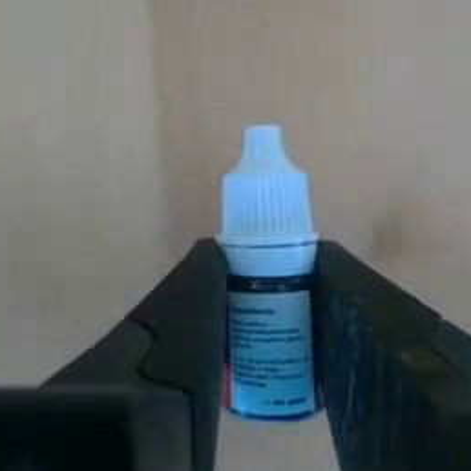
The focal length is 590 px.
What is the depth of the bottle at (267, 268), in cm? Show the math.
Actual span ≈ 4.8 cm
Edge pixels: (267, 125), (267, 418)
Apparent span = 418 - 125 = 293 px
Distance = focal length * actual span / apparent span = 590 * 4.8 / 293 = 9.7 cm
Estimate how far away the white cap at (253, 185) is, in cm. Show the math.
Actual span ≈ 1.4 cm
Edge pixels: (223, 185), (307, 185)
Apparent span = 307 - 223 = 84 px
Distance = focal length * actual span / apparent span = 590 * 1.4 / 84 = 9.8 cm
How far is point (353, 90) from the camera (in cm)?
13.7
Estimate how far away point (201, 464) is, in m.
0.072
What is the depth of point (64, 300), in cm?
12.8
